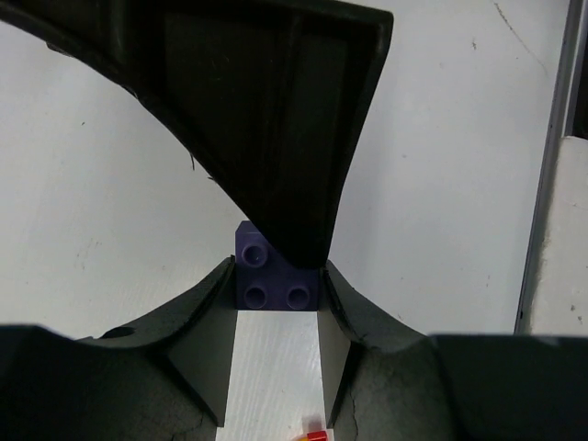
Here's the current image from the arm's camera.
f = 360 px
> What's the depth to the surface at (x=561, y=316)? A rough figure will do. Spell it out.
thirty-three centimetres
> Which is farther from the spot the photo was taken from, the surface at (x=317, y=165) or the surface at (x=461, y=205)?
the surface at (x=461, y=205)
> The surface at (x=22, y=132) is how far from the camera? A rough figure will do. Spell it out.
thirty centimetres
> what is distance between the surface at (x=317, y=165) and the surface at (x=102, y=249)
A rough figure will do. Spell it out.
twenty-six centimetres
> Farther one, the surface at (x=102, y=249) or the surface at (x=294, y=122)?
the surface at (x=102, y=249)
